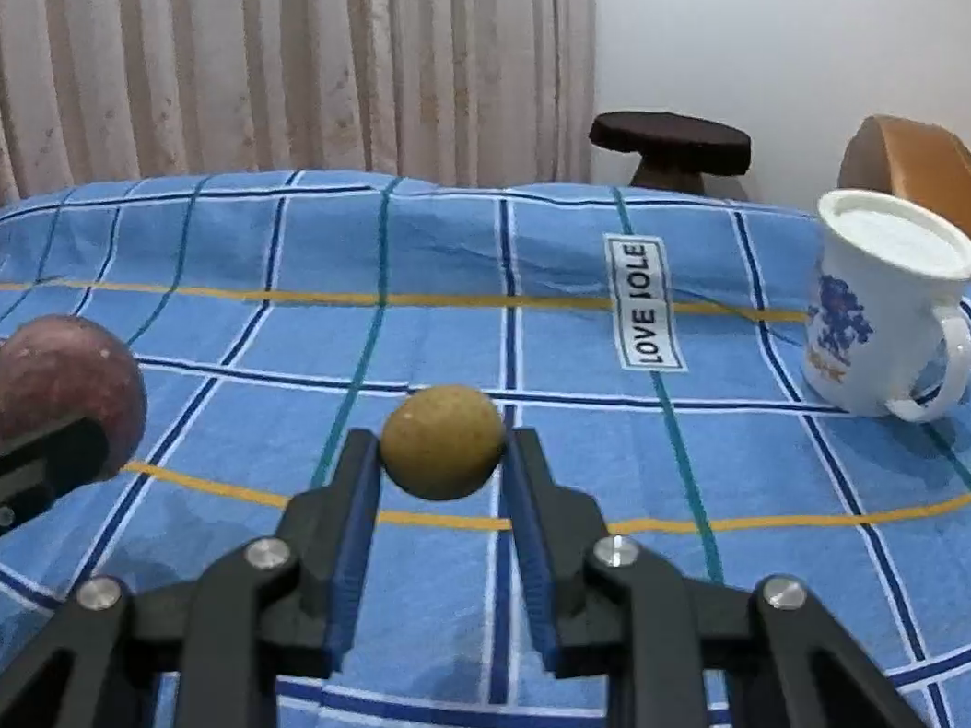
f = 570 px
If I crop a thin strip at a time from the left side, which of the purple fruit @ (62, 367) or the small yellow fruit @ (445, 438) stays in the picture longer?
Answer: the small yellow fruit
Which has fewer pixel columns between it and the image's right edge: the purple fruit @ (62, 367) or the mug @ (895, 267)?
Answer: the mug
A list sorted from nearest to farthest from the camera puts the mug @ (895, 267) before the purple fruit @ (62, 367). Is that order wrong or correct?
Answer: wrong
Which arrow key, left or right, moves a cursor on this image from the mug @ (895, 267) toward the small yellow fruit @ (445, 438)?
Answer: left
